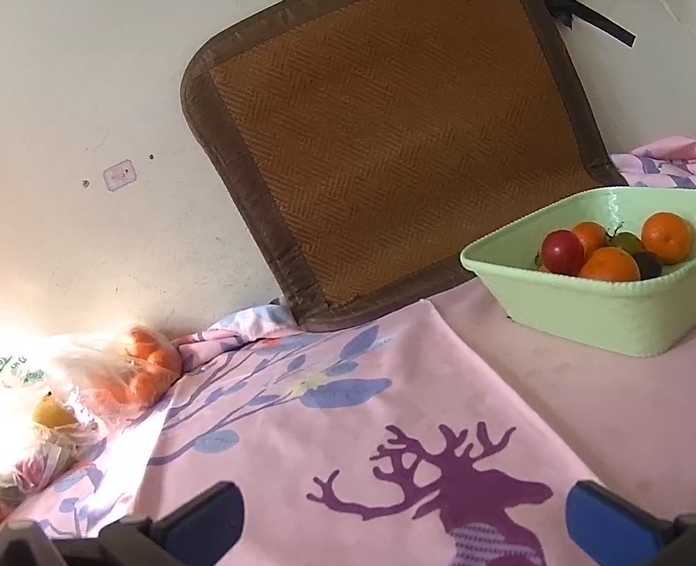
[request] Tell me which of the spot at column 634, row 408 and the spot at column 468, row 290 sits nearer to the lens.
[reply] spot at column 634, row 408
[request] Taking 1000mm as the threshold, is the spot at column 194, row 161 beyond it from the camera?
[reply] No
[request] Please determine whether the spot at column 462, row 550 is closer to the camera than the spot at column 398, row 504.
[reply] Yes
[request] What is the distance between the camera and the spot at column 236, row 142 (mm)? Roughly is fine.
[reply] 489
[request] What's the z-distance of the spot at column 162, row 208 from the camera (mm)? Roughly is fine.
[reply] 508
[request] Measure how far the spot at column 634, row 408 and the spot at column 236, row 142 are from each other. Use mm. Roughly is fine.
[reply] 418
